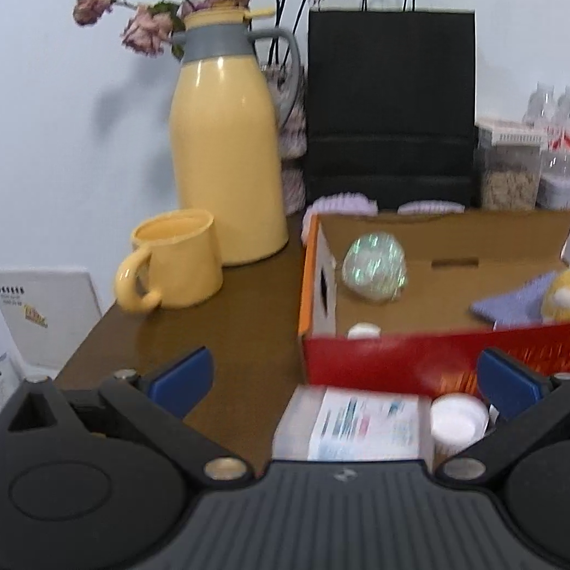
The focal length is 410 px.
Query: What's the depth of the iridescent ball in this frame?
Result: Relative to the camera, the iridescent ball sits at a depth of 37.5 cm.
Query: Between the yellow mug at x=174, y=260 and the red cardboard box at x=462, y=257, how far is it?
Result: The distance of the red cardboard box at x=462, y=257 from the yellow mug at x=174, y=260 is about 31.8 cm.
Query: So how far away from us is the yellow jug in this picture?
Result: The camera is separated from the yellow jug by 41.7 cm.
